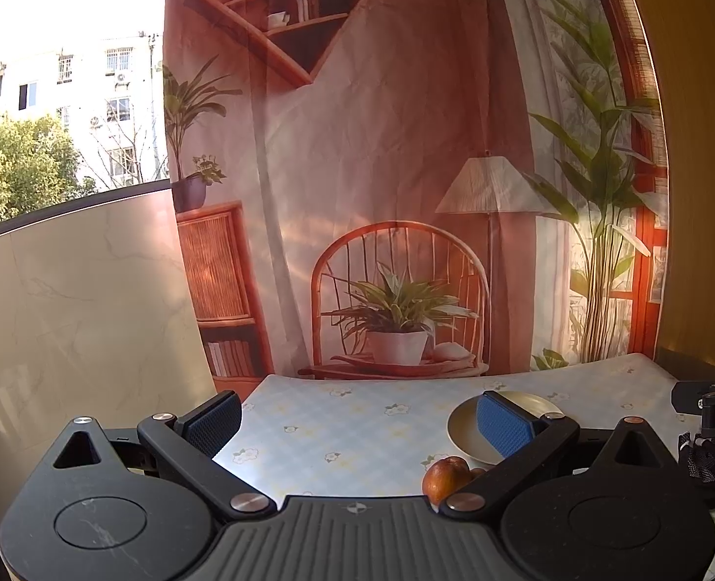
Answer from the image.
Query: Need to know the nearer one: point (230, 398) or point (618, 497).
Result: Point (618, 497).
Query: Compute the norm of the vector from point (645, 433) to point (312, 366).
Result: ~82.0 cm.
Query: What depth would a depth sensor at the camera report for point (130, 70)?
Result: ~346.9 cm.
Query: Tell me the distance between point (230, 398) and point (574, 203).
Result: ~76.3 cm.
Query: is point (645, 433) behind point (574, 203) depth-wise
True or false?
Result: False.
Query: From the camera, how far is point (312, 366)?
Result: ~85.7 cm.
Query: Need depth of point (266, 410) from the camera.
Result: ~65.3 cm.
